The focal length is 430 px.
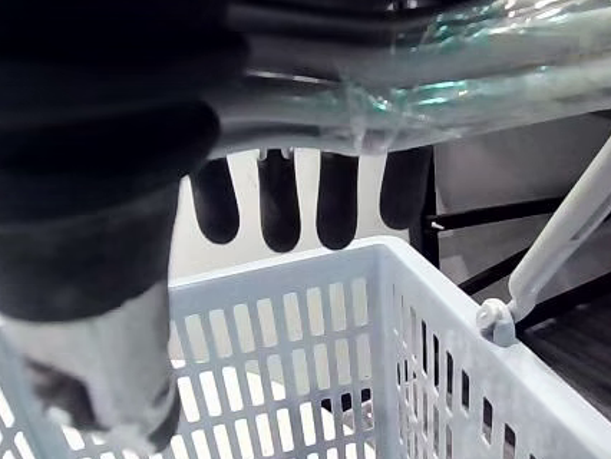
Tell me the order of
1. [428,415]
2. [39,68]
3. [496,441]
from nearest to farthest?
1. [39,68]
2. [496,441]
3. [428,415]

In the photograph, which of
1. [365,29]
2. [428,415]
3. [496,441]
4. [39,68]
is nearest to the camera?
[39,68]

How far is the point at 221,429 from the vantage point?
0.35m

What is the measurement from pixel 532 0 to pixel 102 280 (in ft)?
0.25

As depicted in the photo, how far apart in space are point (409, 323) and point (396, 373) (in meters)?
0.06

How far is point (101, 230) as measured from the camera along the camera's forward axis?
0.06 meters

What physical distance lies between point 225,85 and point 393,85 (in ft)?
0.09

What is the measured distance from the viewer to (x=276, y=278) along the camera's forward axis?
27.6 cm

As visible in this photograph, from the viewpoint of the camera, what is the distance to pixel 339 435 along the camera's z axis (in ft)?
1.03

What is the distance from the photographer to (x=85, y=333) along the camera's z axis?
68 millimetres

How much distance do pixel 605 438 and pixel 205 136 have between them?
0.426 ft

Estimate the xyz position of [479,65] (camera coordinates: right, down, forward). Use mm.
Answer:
(27, -26, 68)

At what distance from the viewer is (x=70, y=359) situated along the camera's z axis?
71 millimetres

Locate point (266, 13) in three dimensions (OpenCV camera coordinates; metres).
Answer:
(-0.006, -0.032, 0.062)

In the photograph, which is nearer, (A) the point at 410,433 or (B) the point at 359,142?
(B) the point at 359,142

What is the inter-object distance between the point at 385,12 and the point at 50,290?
0.07m

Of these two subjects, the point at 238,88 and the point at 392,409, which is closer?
the point at 238,88

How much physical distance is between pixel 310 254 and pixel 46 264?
0.22m

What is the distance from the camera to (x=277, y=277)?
0.905 feet

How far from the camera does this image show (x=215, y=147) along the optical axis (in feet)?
0.22

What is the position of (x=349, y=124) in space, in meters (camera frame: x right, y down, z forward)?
(0.007, -0.017, 0.071)

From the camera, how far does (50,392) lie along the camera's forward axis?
2.95 inches

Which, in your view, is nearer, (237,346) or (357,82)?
(357,82)
